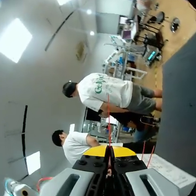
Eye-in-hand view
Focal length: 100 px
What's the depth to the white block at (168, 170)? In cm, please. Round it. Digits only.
16
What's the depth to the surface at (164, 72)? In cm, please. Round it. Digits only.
40
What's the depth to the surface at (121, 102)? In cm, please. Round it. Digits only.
104
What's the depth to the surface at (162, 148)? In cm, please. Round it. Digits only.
29
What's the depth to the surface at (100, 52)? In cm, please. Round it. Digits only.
477
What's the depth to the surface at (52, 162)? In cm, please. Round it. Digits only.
276
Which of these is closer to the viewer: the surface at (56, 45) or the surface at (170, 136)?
surface at (170, 136)
